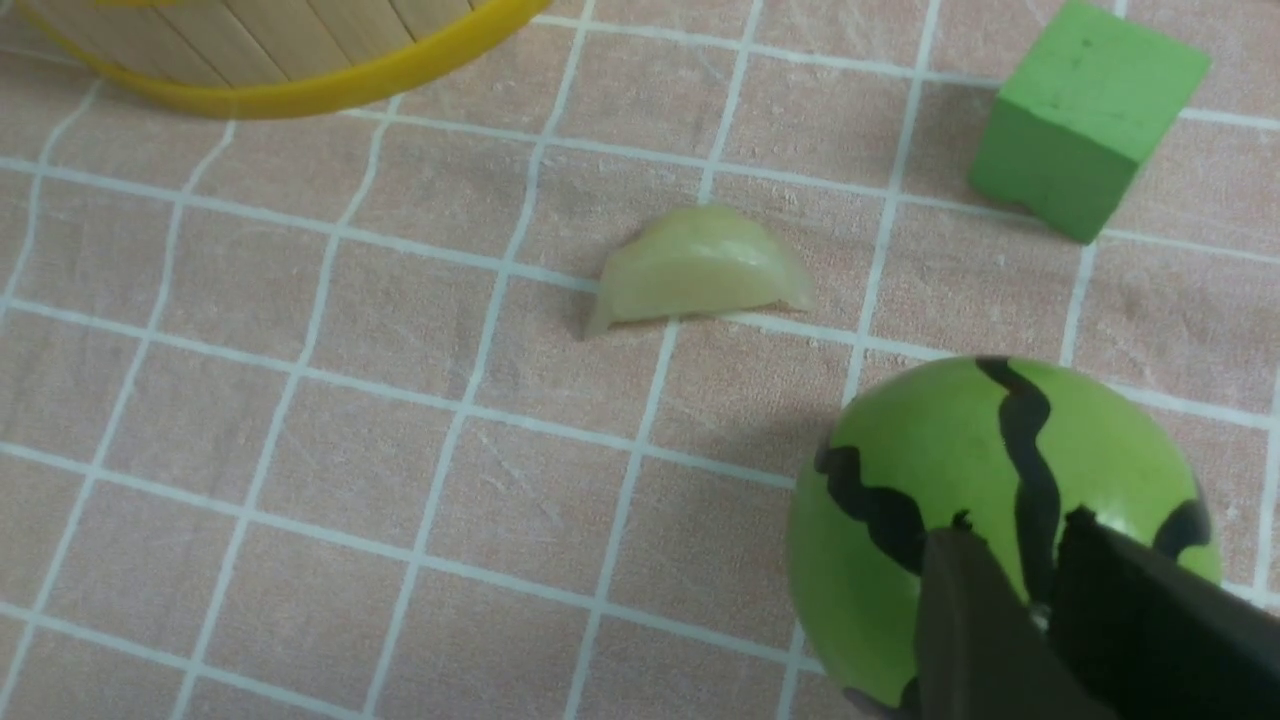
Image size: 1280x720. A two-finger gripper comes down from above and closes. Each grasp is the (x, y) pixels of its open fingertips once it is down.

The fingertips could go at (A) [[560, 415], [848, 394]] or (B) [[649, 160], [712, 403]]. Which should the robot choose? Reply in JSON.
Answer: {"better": "B", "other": "misses"}

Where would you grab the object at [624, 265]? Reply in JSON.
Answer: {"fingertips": [[693, 188], [706, 355]]}

